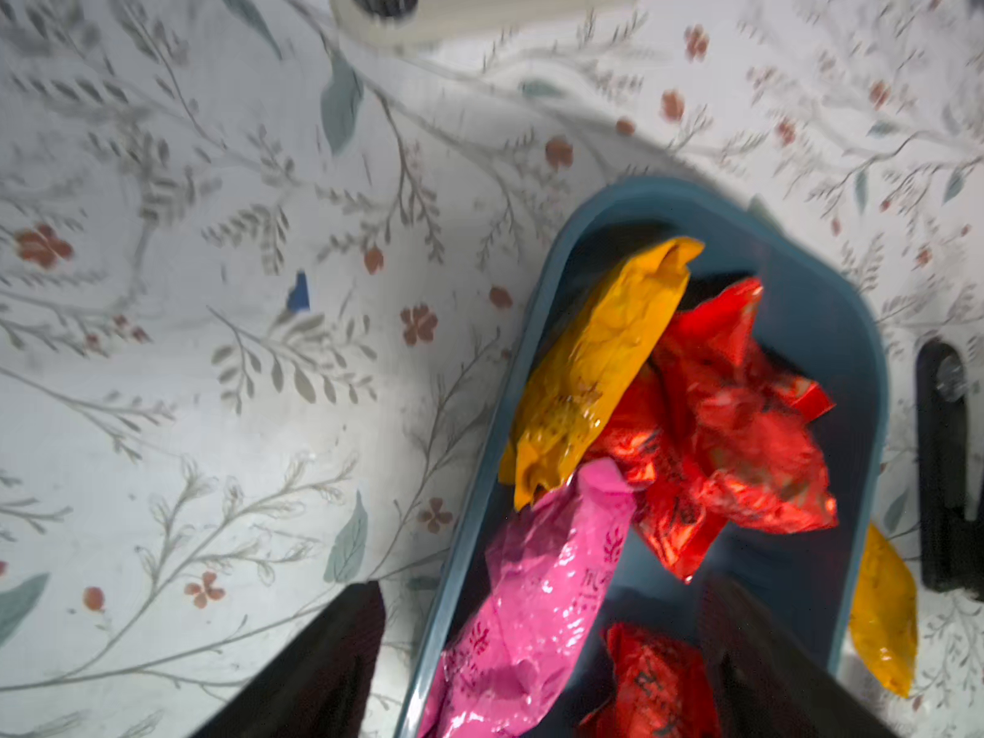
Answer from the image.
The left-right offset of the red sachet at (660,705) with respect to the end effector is 54 mm to the right.
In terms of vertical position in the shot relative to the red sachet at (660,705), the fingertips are further up.
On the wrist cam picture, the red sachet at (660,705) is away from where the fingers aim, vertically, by 112 mm down.
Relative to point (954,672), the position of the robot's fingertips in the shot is higher.
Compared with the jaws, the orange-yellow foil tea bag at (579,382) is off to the right.
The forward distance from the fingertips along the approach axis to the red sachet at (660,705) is 34 mm.
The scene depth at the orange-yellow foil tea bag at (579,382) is 142 mm.
